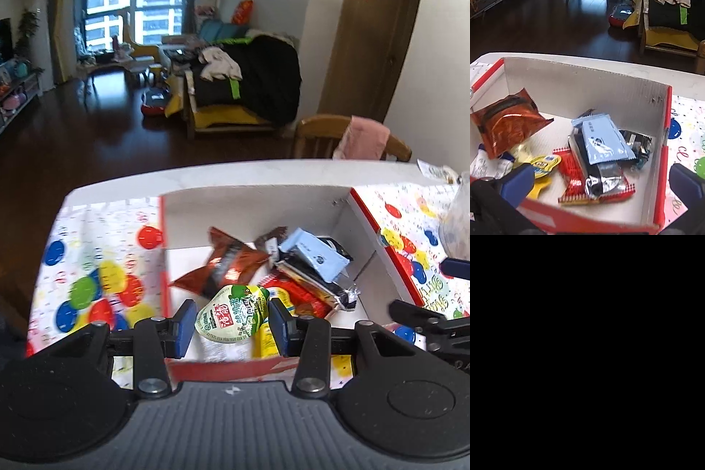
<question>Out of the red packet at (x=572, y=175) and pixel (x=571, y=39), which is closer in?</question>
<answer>red packet at (x=572, y=175)</answer>
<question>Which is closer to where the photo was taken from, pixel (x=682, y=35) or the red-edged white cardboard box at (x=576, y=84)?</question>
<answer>red-edged white cardboard box at (x=576, y=84)</answer>
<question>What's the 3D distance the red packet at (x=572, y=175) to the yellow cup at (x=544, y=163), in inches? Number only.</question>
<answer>1.9</answer>
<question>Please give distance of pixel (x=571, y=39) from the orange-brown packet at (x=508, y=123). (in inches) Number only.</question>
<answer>84.9</answer>
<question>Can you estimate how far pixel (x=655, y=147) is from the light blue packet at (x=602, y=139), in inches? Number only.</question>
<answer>3.4</answer>
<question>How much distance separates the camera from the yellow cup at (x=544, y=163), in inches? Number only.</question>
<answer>12.8</answer>
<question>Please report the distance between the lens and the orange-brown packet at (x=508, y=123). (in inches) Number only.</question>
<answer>11.7</answer>
